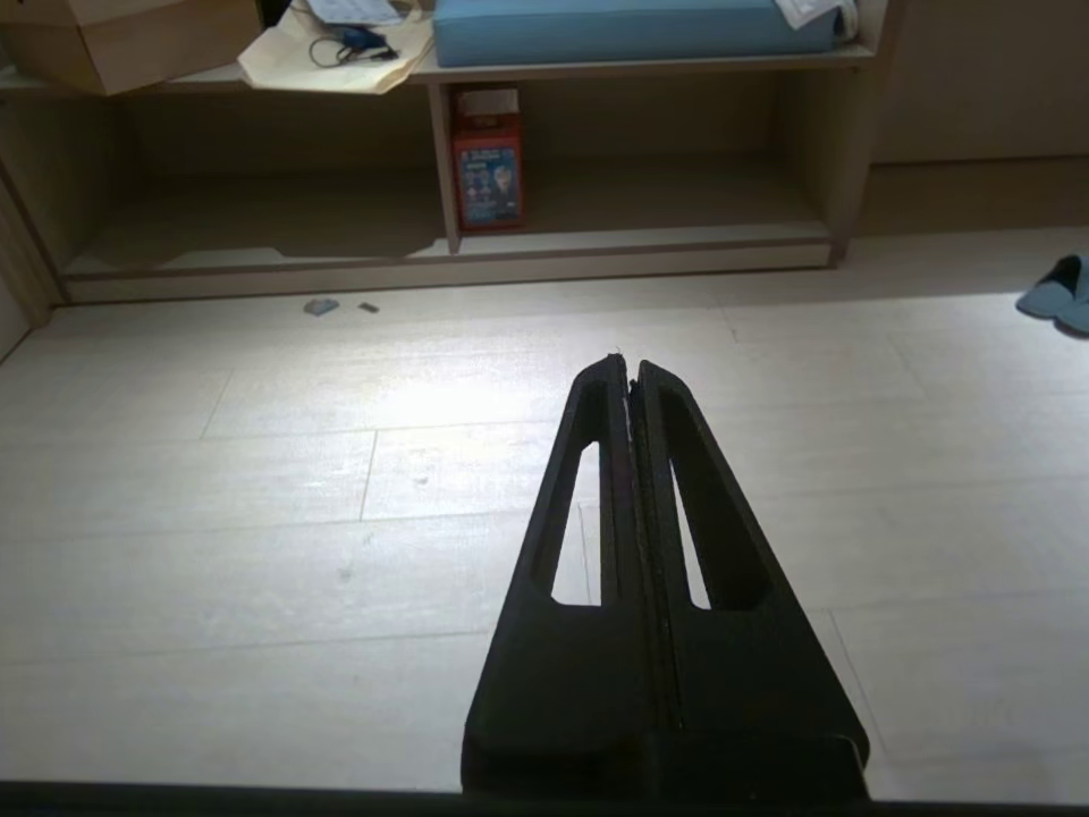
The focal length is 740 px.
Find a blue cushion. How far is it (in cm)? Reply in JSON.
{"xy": [554, 38], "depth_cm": 125.9}
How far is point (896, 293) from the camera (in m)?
1.49
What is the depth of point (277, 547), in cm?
100.2
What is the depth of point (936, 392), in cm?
124.7
